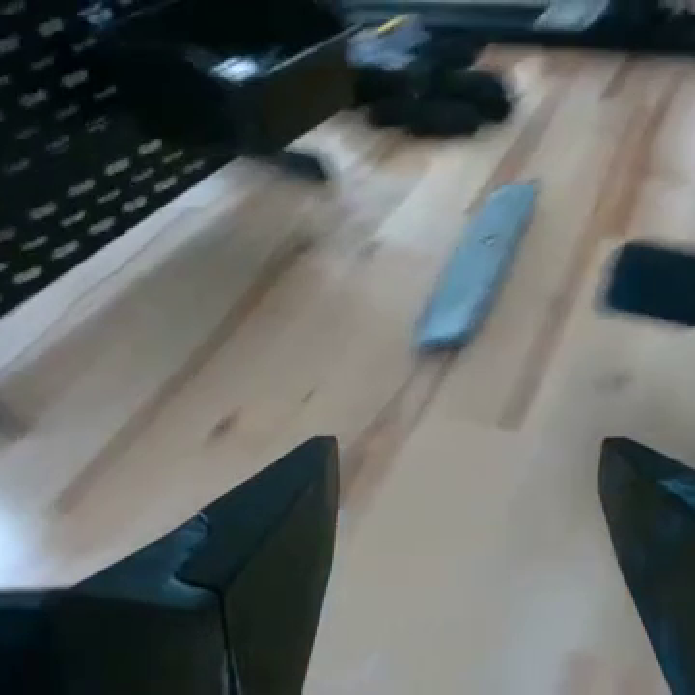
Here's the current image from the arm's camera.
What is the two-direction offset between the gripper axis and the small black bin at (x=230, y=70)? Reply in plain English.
To line the gripper up with the small black bin at (x=230, y=70) in its own frame, it should move 3.8 in left and 3.2 in up.
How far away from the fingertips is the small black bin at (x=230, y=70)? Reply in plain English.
The Euclidean distance from the gripper fingertips to the small black bin at (x=230, y=70) is 10.0 in.
